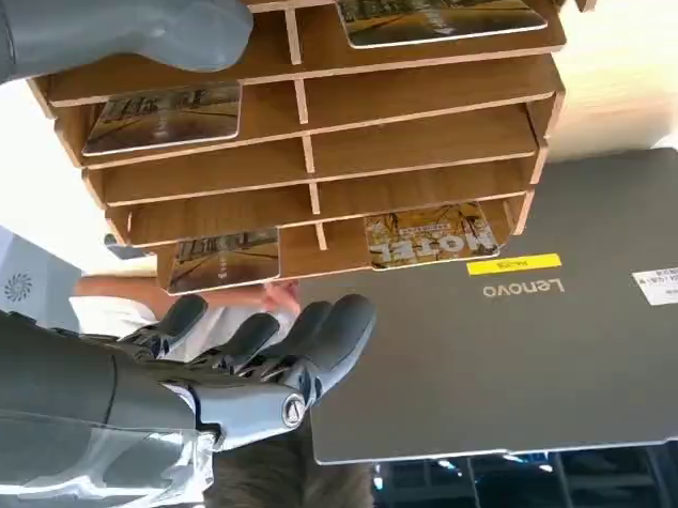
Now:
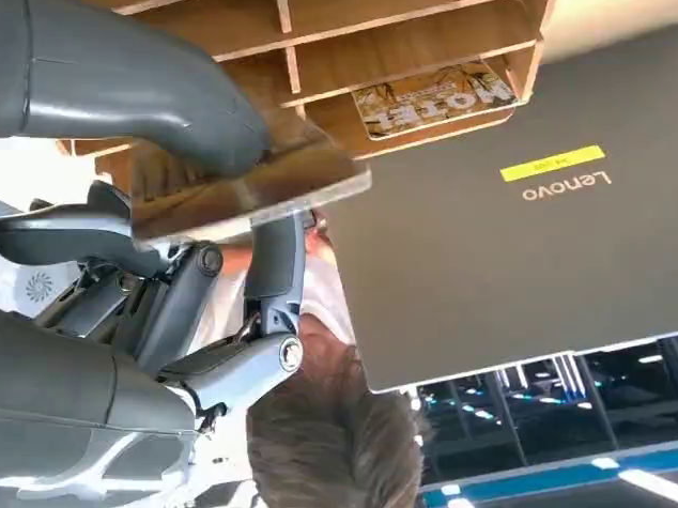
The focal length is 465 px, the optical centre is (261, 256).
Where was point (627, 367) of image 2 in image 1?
hidden
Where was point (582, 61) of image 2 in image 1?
[571, 175]
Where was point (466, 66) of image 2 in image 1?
[463, 207]
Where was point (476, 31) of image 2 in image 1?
[473, 175]
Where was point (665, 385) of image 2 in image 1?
[627, 460]
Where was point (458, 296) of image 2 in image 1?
[430, 388]
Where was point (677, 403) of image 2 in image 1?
[636, 478]
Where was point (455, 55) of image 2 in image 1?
[455, 197]
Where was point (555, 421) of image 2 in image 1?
[514, 481]
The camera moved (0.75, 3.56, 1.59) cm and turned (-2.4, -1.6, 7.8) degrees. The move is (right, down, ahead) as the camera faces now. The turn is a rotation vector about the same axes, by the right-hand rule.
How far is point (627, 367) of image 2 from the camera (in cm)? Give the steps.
In image 1: hidden, so can't triangulate
Depth ≈ 471.8 cm
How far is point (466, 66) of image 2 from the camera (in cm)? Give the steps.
In image 1: (463, 207)
Lens distortion: small
Without the rotation = (463, 207) rotated by (2.4, 1.6, -7.8) degrees = (470, 158)
Parallax in y = 158 - 66 = 92 px
Pixels from centre = 158 - 256 = -98 px
Depth = (focal length × move down - pixels from centre × move ahead) / parallax = (465 × 3.56 - (-98) × 1.59) / 92 = (1655.4 - (-155.82)) / 92 = 1811.22 / 92 = 19.7 cm
